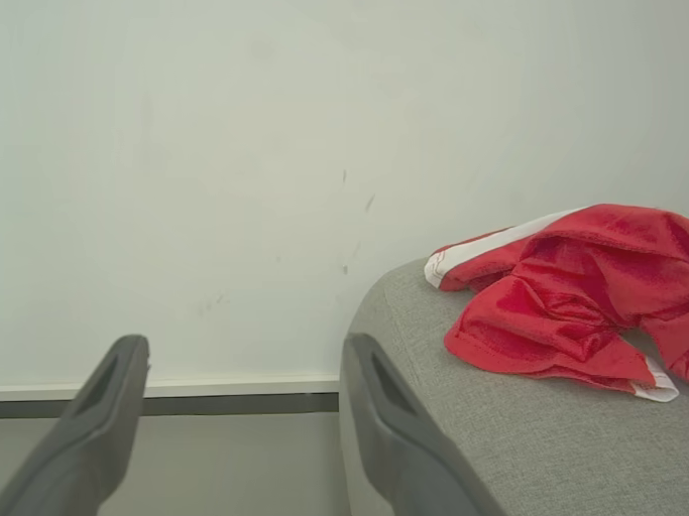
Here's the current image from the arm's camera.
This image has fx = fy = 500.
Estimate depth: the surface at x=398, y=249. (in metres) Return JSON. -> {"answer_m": 0.676}
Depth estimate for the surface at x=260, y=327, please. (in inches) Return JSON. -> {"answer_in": 27.7}
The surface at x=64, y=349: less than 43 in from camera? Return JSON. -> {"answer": true}
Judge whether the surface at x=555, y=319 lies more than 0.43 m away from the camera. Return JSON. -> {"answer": false}
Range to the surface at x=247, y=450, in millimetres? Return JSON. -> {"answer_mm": 700}
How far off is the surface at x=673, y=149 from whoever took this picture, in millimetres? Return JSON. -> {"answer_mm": 657}
